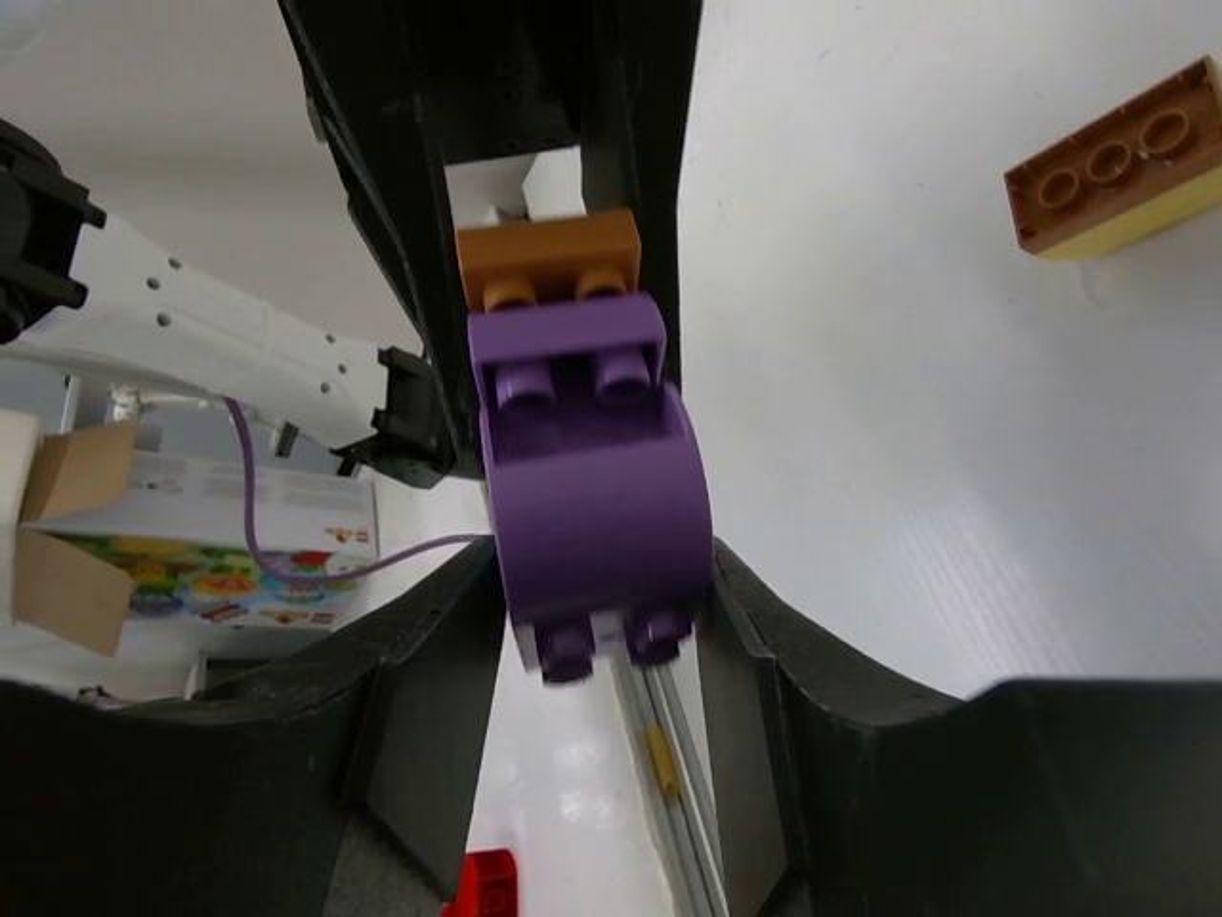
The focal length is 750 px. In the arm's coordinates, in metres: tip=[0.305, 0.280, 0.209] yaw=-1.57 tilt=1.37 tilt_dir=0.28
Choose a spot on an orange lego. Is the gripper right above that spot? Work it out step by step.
Orange lego: at (1138, 170)
Going straight down, the gripper lands at: (1068, 624)
Error right in the picture ≈ 0.063 m
Error up in the picture ≈ 0.130 m
Picture right, in the arm's axes = (cos(yaw), sin(yaw)) = (cos(-1.57), sin(-1.57)) = (0.001, -1.000)
Picture up, in the arm's axes = (-sin(yaw), cos(yaw)) = (1.000, 0.001)
Move = error right × picture right + error up × picture up = 0.063 × (0.001, -1.000) + 0.130 × (1.000, 0.001) = (0.130, -0.063) m
New position = tip + move = (0.305, 0.280) + (0.130, -0.063) = (0.435, 0.217) m
Length of the move = √(0.130² + (-0.063)²) = 0.144 m
Lined up (within 0.02 m)? 0.144 ≥ 0.02, so no
